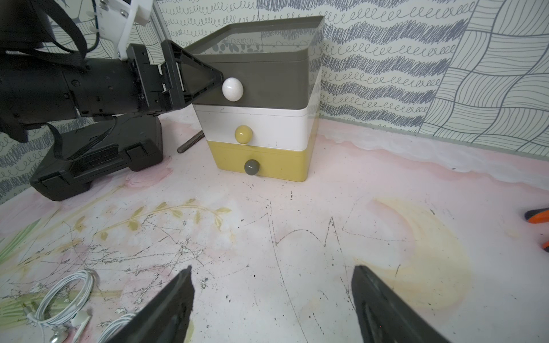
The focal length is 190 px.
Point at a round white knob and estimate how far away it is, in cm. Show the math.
Location: (233, 88)
Edges: (225, 97), (240, 81)
Apparent span = sqrt((240 - 225)^2 + (97 - 81)^2) = 22 px
True span ≈ 2.8 cm
Distance = focal length * true span / apparent span = 190 * 2.8 / 22 = 24.2 cm
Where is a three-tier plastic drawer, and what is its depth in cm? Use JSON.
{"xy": [276, 130], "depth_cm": 30.6}
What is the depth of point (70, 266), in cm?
30.8
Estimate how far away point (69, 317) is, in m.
0.256
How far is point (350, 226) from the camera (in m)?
0.301
